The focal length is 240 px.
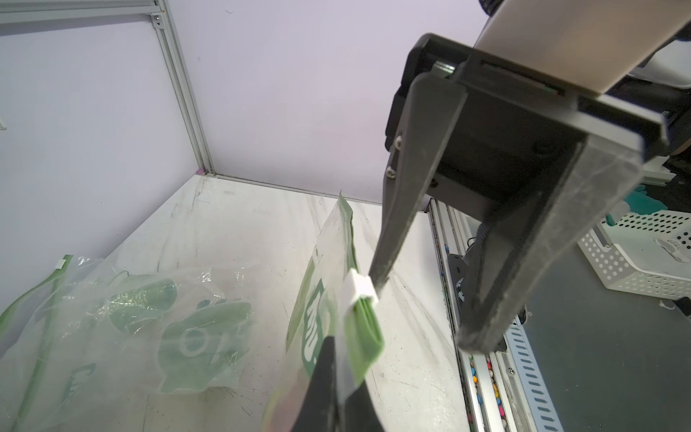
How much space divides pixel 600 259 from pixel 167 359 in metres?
0.916

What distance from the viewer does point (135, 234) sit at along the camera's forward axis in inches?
21.77

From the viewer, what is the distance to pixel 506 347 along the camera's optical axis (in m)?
0.438

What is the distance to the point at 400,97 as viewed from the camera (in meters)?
0.129

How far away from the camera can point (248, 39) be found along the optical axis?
1.838 feet

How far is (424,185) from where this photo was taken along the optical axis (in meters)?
0.095

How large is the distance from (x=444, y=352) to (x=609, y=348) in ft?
1.073

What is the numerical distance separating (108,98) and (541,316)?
0.962 metres

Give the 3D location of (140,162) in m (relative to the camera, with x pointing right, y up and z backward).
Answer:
(-0.469, 0.112, -0.573)

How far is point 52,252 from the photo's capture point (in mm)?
432

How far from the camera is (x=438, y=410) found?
367 millimetres

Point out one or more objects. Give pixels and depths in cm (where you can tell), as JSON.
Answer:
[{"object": "empty zip bag", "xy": [149, 317], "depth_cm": 42.6}, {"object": "white slider", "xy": [358, 289]}]

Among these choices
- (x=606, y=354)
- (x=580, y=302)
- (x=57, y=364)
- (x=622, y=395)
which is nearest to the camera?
(x=57, y=364)

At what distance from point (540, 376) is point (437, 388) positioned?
18.9 cm

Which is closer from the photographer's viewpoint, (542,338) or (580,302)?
(542,338)

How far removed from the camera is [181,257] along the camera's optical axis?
52.1 centimetres

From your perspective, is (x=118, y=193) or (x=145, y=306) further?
(x=118, y=193)

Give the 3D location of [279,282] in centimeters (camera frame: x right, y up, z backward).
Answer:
(-12.4, -13.4, -50.1)
